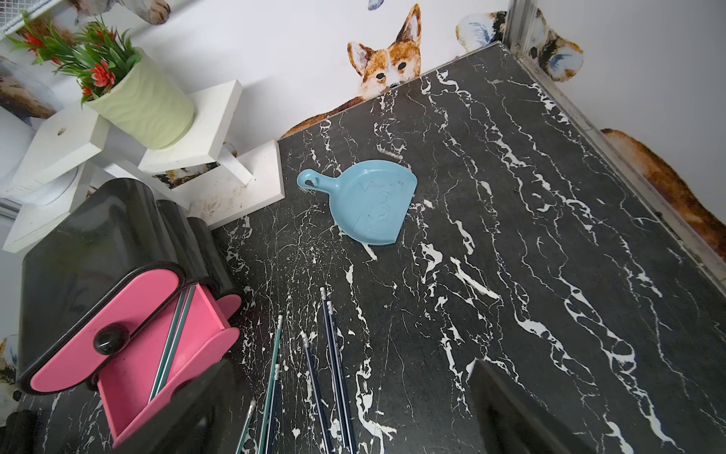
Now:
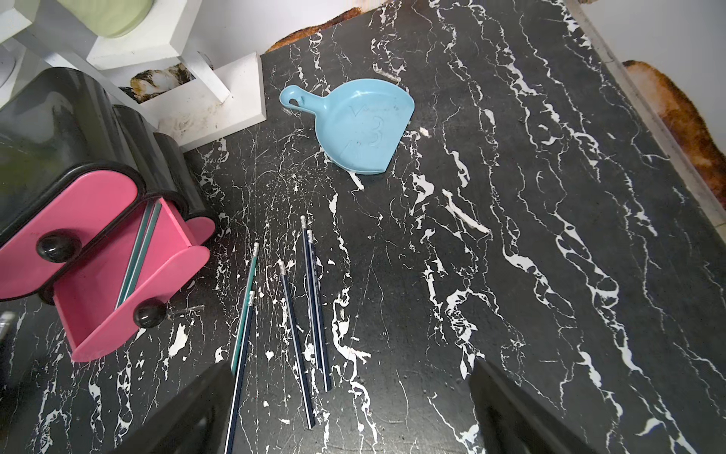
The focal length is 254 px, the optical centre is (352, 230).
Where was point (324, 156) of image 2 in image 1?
[339, 229]
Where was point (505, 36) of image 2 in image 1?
[491, 116]
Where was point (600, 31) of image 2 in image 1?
[575, 103]
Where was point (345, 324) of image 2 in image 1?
[369, 397]
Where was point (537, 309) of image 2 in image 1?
[556, 376]
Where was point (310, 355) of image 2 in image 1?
[336, 432]
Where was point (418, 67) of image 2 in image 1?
[416, 145]
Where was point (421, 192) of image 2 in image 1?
[431, 260]
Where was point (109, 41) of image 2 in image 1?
[158, 151]
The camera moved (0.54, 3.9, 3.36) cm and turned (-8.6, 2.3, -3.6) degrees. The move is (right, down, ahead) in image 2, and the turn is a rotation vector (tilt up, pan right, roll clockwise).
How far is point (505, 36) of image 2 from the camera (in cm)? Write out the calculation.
In image 1: (491, 116)
Lens distortion: small, but non-square pixels can throw off triangulation
Depth ≈ 37.6 cm
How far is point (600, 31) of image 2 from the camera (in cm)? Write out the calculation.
In image 1: (575, 103)
Lens distortion: small, but non-square pixels can throw off triangulation
Depth ≈ 38.7 cm
